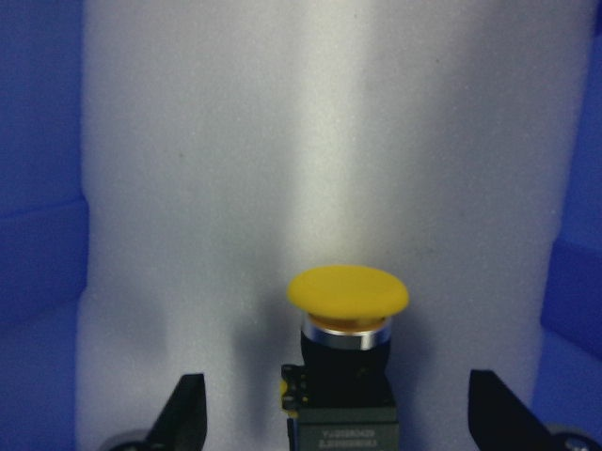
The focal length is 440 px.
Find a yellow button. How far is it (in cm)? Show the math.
Position in the image: (340, 291)
Edge pixels: (287, 292), (406, 292)
Span in pixels = 406 - 287 = 119 px
Physical span ≈ 4.0 cm
Distance = focal length * physical span / span in pixels = 440 * 4.0 / 119 = 14.8 cm
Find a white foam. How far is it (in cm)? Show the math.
Position in the image: (270, 140)
Edge pixels: (91, 225), (557, 225)
Span in pixels = 557 - 91 = 466 px
Physical span ≈ 16.9 cm
Distance = focal length * physical span / span in pixels = 440 * 16.9 / 466 = 16.0 cm
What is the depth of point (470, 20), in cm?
15.1
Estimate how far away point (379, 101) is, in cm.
15.4
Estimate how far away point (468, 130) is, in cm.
15.6
